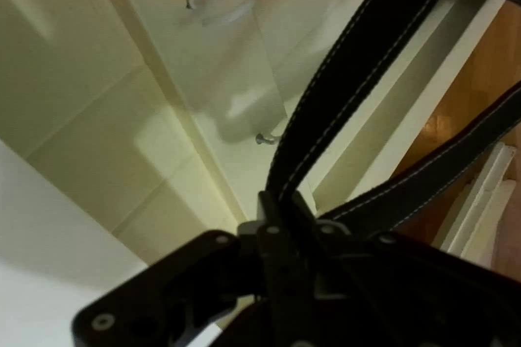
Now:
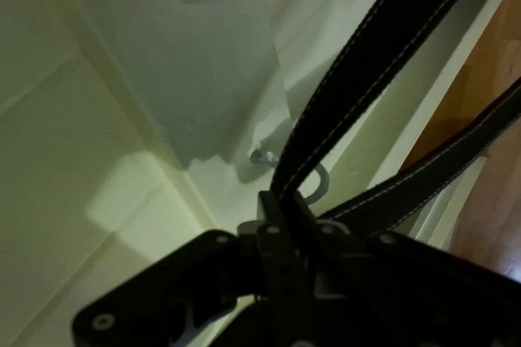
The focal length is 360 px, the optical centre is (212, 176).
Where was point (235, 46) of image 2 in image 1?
[239, 58]
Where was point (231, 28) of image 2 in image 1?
[235, 46]
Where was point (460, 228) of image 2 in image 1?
[498, 257]
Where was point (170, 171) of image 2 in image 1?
[197, 143]
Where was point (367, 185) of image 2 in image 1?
[362, 178]
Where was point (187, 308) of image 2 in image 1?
on the gripper
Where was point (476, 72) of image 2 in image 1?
[494, 97]
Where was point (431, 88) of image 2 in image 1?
[417, 100]
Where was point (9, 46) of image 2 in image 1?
[107, 56]
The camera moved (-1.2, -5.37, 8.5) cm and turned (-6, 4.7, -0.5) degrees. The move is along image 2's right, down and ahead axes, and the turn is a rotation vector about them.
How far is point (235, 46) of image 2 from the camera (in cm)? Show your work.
Same point in image 1: (239, 58)
Lens distortion: small
With the camera's turn undone = (239, 58) rotated by (6, -4.7, 0.5) degrees = (211, 15)
Shift in y = 15 − 46 = -31 px
Pixels from centre = 15 − 176 = -161 px
Depth = (focal length × move down − pixels from centre × move ahead) ÷ shift = (360 × (-5.37) − (-161) × 8.5) ÷ (-31) = (-1933.2 − (-1368.5)) ÷ (-31) = -564.7 ÷ (-31) = 18.2 cm
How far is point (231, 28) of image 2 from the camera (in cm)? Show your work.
Same point in image 1: (235, 46)
Lens distortion: small
With the camera's turn undone = (235, 46) rotated by (6, -4.7, 0.5) degrees = (207, 2)
Shift in y = 2 − 28 = -26 px
Pixels from centre = 2 − 176 = -174 px
Depth = (focal length × move down − pixels from centre × move ahead) ÷ shift = (360 × (-5.37) − (-174) × 8.5) ÷ (-26) = (-1933.2 − (-1479)) ÷ (-26) = -454.2 ÷ (-26) = 17.5 cm
